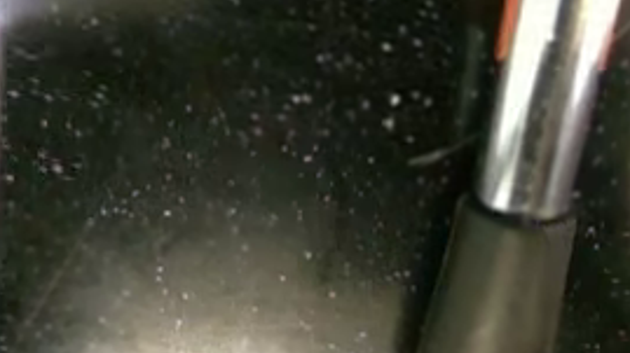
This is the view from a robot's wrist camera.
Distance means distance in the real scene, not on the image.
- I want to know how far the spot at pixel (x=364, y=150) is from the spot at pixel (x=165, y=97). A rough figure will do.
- About 24 millimeters
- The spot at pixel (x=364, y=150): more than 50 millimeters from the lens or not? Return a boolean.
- True
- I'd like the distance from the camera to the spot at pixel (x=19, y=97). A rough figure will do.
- About 88 millimeters
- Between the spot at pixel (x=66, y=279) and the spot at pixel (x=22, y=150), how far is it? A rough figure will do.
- About 18 millimeters
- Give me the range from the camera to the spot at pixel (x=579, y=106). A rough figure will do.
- About 77 millimeters
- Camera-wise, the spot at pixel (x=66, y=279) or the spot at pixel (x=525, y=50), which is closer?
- The spot at pixel (x=525, y=50)
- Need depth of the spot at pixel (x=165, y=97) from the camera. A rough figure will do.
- About 89 millimeters
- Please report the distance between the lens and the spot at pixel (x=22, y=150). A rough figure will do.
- About 91 millimeters
